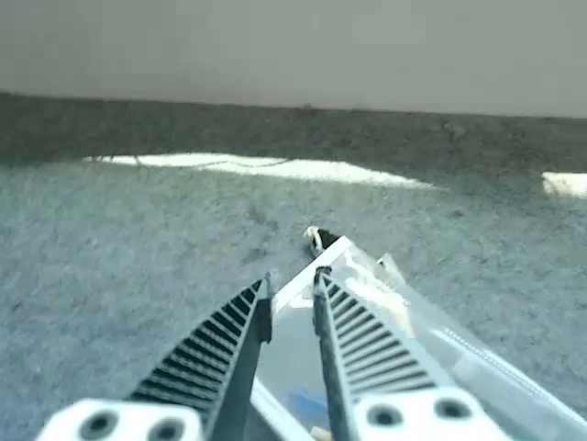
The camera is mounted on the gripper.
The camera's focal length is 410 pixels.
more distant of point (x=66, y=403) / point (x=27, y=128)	point (x=27, y=128)
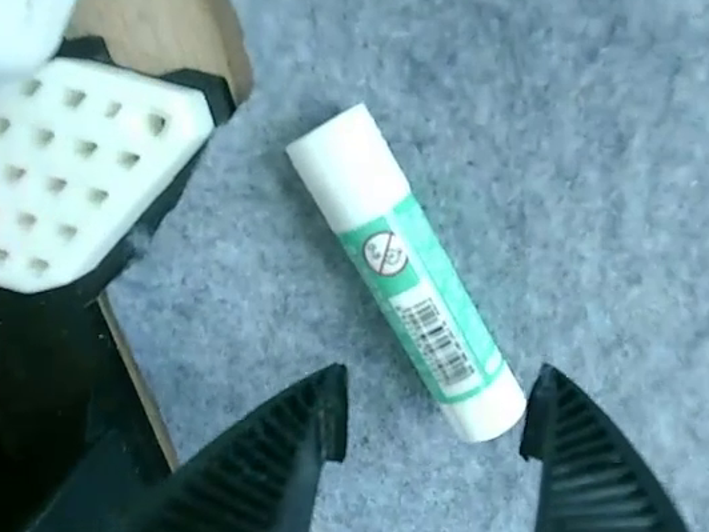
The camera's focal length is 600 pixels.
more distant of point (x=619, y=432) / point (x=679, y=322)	point (x=679, y=322)
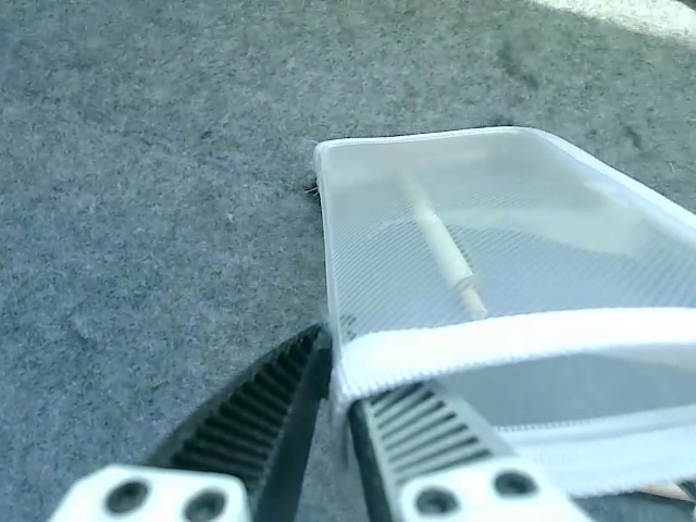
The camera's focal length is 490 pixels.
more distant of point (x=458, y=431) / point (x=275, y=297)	point (x=275, y=297)
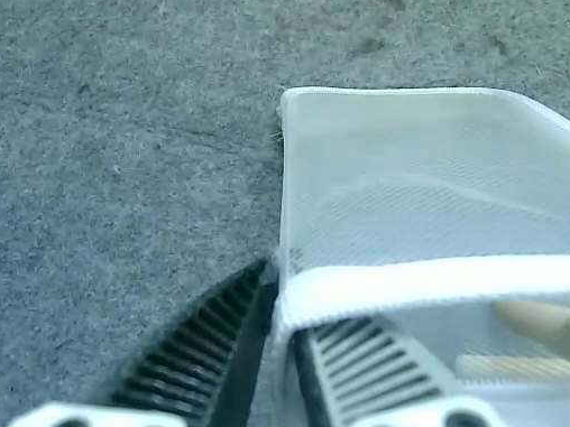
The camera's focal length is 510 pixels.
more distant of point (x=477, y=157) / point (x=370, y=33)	point (x=370, y=33)
